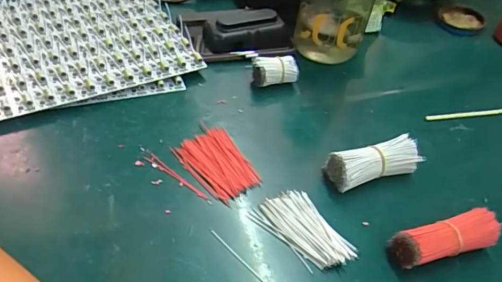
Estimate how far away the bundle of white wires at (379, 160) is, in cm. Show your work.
Endpoints: (325, 175), (418, 149)
Actual size ~ 9.6 cm
Size in pixels = sqrt((418 - 325)**2 + (175 - 149)**2) = 97 px
Focal length ~ 410 px
Distance = focal length * actual size / size in pixels = 410 * 9.6 / 97 = 40.6 cm
